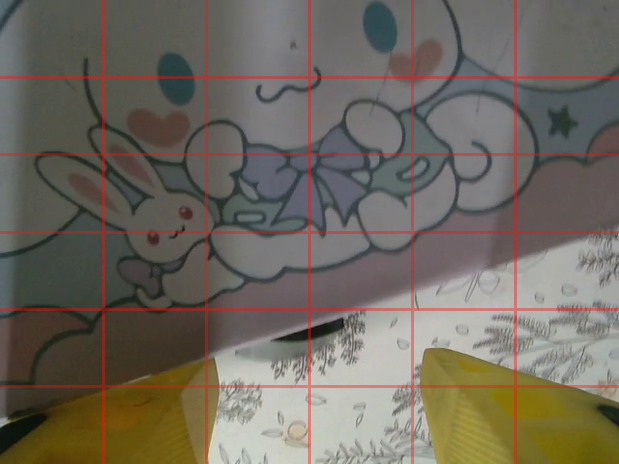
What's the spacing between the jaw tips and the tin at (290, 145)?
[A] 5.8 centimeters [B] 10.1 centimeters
[A] 5.8 centimeters
